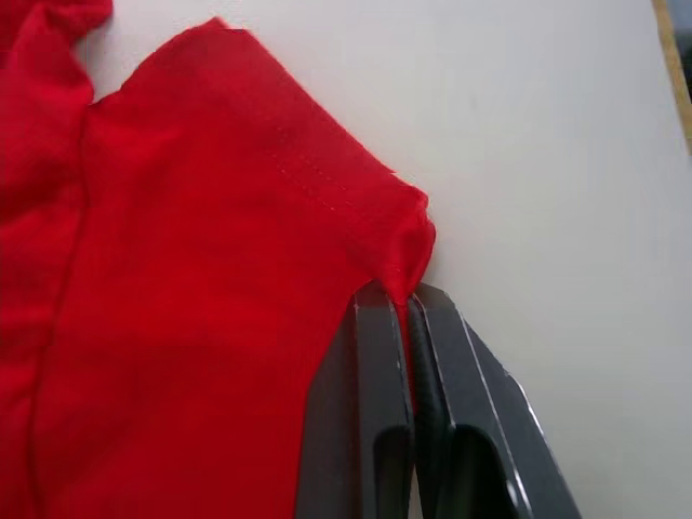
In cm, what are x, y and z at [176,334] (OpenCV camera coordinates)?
(-4.1, 1.8, 10.2)

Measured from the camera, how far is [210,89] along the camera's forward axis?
0.120 meters

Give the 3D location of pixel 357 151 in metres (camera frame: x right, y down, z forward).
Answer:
(0.003, -0.027, 0.110)

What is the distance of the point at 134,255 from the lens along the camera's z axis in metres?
0.112

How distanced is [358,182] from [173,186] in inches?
2.05

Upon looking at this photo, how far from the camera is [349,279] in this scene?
3.92 inches

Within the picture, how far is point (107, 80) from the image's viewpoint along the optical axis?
0.132 m

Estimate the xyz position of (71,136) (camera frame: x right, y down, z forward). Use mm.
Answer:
(-81, -36, 125)

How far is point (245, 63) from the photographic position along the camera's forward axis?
12.0cm

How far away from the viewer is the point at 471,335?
7.0 cm

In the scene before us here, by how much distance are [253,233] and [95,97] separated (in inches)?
2.91

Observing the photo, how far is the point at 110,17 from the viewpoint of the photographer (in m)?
0.143

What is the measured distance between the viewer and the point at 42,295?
0.112m

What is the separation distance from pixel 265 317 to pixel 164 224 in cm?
3.9

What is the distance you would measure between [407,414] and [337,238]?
53 mm

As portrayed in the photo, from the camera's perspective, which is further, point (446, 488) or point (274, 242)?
point (274, 242)

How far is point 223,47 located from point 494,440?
0.397ft

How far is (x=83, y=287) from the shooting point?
111 millimetres

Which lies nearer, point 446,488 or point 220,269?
point 446,488

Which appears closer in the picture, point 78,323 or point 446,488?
point 446,488

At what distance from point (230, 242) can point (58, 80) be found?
8.1 cm
